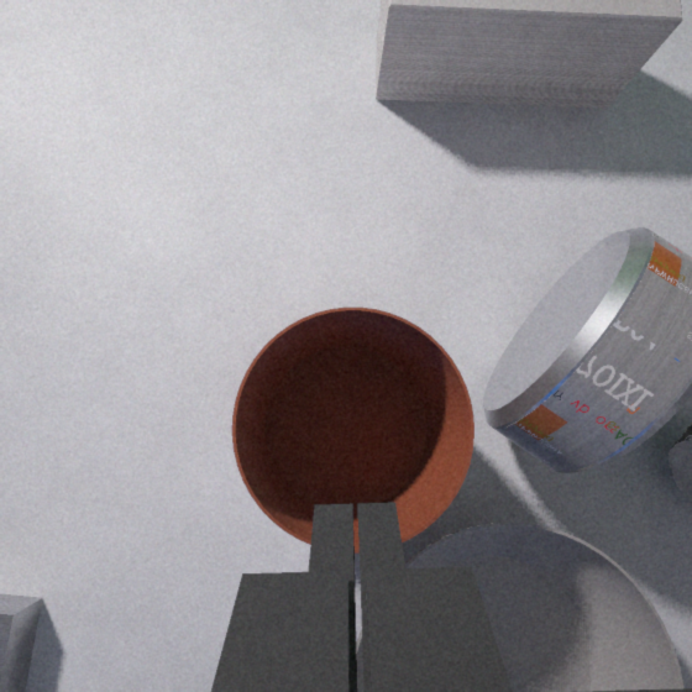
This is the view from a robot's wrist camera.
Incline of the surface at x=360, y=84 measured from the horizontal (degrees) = 0
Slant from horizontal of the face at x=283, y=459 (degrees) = 0
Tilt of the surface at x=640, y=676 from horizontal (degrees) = 59
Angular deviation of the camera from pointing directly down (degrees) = 9
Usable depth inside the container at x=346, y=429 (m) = 0.066
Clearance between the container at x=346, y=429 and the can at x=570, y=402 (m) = 0.015
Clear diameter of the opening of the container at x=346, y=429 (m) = 0.068
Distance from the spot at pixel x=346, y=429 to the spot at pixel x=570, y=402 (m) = 0.092
